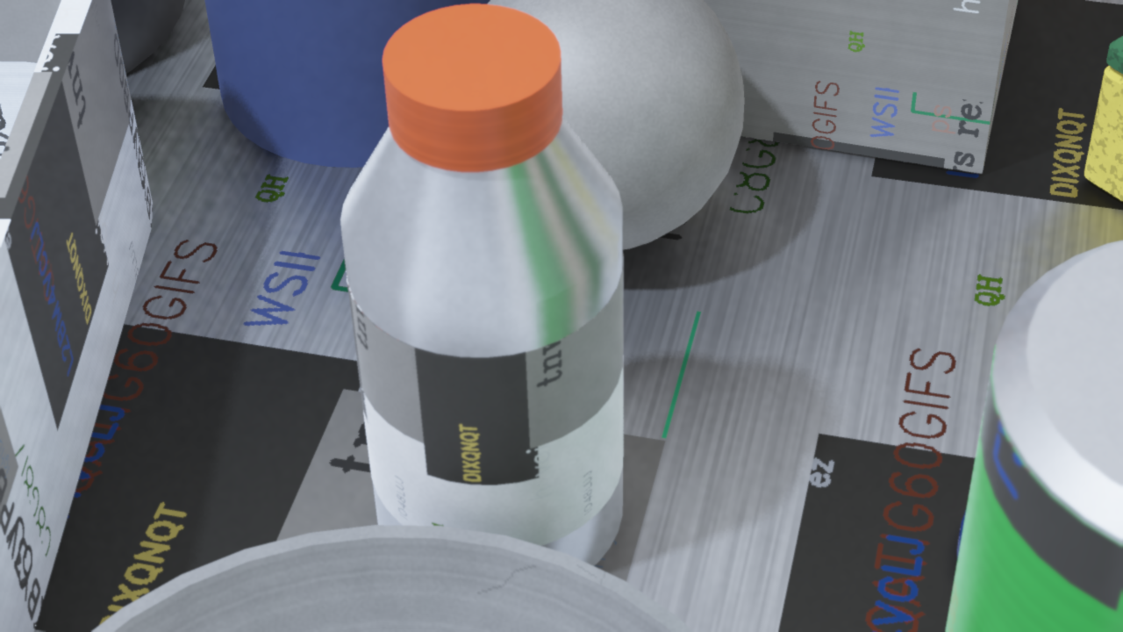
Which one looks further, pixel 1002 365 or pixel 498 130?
pixel 498 130

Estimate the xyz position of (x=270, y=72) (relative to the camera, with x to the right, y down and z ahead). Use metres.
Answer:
(-0.069, -0.058, 0.490)

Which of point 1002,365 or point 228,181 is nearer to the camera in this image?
point 1002,365

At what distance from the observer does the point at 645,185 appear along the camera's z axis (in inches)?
17.37

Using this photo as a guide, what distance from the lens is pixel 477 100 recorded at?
0.336m

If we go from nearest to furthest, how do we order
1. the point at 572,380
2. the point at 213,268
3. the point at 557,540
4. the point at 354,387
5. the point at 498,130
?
the point at 498,130, the point at 572,380, the point at 557,540, the point at 354,387, the point at 213,268

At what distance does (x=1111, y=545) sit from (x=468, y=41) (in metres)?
0.143

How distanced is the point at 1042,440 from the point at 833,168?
236 mm

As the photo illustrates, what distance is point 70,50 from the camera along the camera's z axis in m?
0.422

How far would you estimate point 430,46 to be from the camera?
348mm

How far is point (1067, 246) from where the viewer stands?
0.478 m

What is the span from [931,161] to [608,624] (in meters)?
0.179

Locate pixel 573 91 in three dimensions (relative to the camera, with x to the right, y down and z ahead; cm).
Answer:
(0.2, -4.7, 43.3)

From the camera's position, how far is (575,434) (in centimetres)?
38.0

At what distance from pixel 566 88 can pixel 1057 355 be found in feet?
0.578

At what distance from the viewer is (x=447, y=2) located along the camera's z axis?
19.01 inches

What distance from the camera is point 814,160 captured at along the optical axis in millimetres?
503

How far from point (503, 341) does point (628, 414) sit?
0.296 feet

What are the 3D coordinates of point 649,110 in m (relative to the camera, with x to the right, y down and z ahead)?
(0.019, -0.043, 0.435)

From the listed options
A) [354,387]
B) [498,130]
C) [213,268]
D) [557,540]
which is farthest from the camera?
[213,268]

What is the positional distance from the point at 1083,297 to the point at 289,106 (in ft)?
0.832

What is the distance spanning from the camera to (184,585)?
370mm
